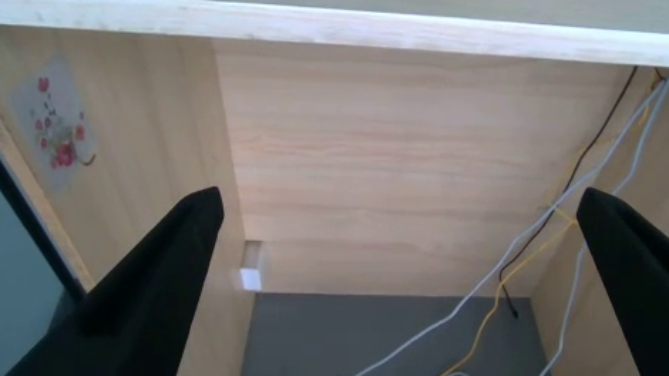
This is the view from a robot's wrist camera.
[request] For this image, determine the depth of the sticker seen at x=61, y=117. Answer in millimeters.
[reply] About 378 millimeters.
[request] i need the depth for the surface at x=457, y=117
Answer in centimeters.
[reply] About 90.0 centimeters.
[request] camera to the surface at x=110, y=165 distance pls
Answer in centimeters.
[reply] About 45.7 centimeters.
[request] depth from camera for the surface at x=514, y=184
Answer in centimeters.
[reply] About 100.4 centimeters.
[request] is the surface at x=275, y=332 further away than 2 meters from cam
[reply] No.
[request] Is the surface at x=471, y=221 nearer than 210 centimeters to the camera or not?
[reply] Yes.
